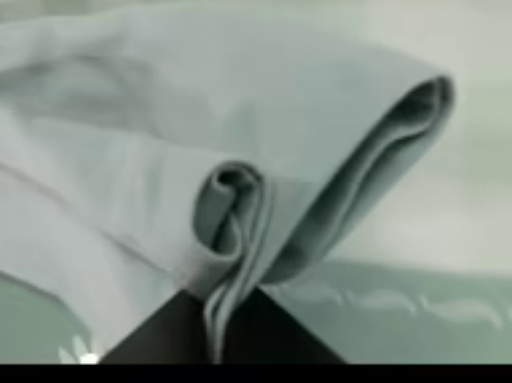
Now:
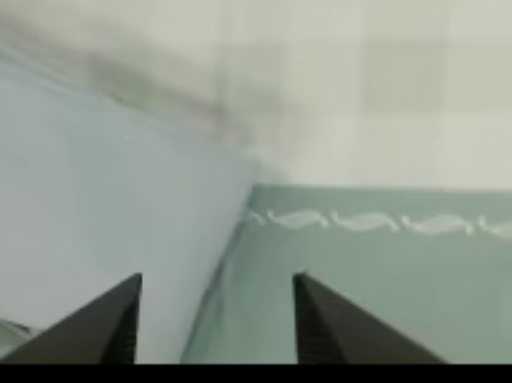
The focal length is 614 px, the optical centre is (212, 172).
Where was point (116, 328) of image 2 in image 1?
on the gripper
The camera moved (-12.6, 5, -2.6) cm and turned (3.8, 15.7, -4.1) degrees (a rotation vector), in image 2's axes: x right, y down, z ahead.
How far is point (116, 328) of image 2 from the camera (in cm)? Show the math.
Match in image 1: it moves with the camera, so can't triangulate
Estimated depth ≈ 15.9 cm
